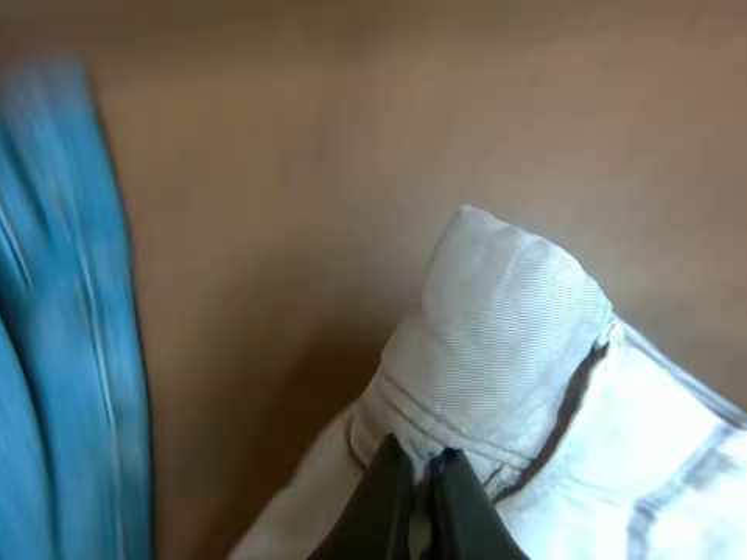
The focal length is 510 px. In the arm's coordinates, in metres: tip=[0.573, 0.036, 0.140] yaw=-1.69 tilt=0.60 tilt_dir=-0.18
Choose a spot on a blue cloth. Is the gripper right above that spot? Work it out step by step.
Blue cloth: at (36, 395)
Going straight down, the gripper lands at: (408, 396)
Offset right in the picture ~ -0.163 m
Offset up in the picture ~ 0.001 m
Picture right, in the arm's axes = (cos(yaw), sin(yaw)) = (cos(-1.69), sin(-1.69)) = (-0.119, -0.993)
Picture up, in the arm's axes = (-sin(yaw), cos(yaw)) = (0.993, -0.119)
Move = offset right * picture right + offset up * picture up = -0.163 * (-0.119, -0.993) + 0.001 * (0.993, -0.119) = (0.020, 0.162) m
Target = tip + move = (0.573, 0.036) + (0.020, 0.162) = (0.593, 0.198) m
Distance to move = sqrt(0.020**2 + 0.162**2) = 0.163 m
Lined up (within 0.02 m)? 0.163 >= 0.02, so no
